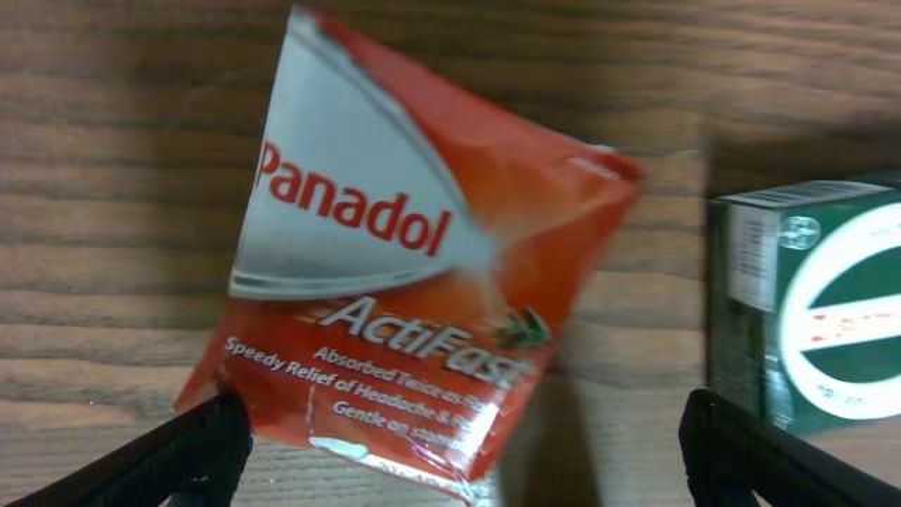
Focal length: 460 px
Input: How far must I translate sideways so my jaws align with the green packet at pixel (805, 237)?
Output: 8.2 cm to the right
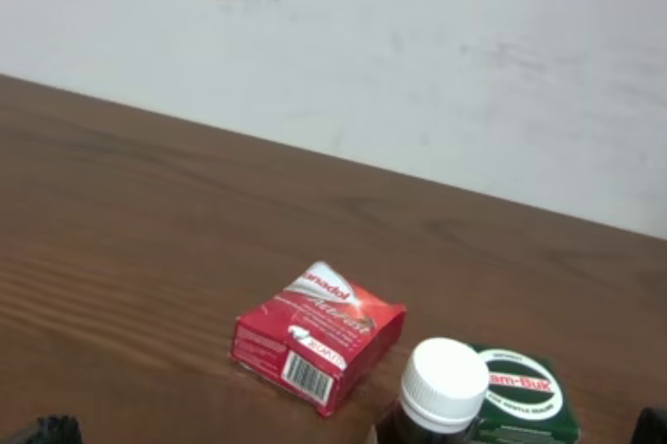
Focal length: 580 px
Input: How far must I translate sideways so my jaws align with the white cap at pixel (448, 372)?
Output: 3.7 cm to the right
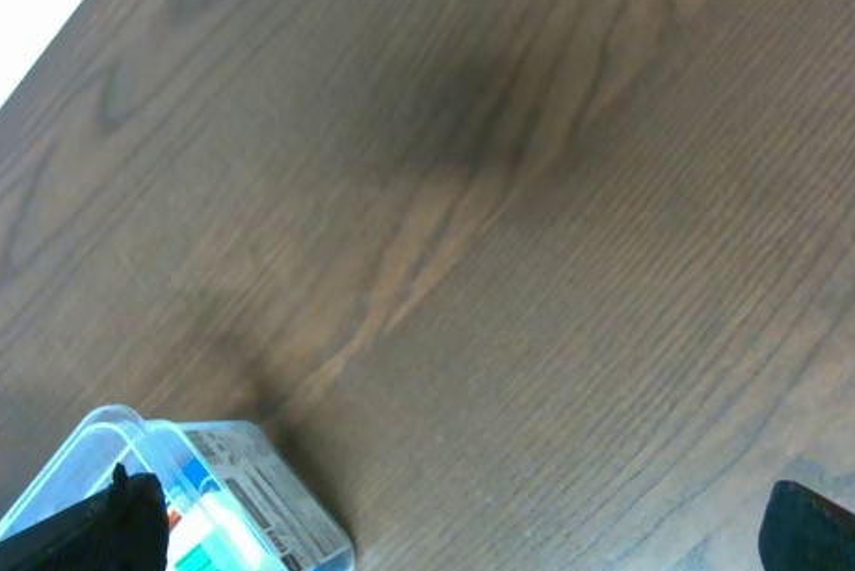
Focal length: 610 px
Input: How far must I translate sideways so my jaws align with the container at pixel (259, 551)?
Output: 9.3 cm to the left
